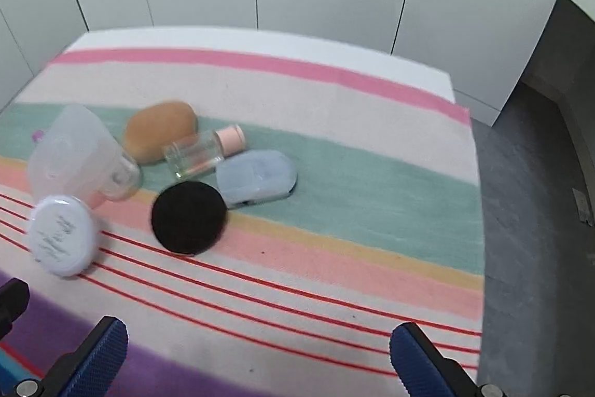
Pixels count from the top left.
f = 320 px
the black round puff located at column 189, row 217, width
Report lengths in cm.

5.3 cm

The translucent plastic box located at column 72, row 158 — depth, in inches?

8.0 in

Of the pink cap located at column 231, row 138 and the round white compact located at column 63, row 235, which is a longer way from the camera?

the pink cap

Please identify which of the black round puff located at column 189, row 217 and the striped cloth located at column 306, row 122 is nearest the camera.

the black round puff

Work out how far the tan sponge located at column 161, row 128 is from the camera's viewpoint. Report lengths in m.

0.243 m

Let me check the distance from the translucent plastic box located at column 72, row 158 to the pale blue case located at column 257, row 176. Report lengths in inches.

5.4 in

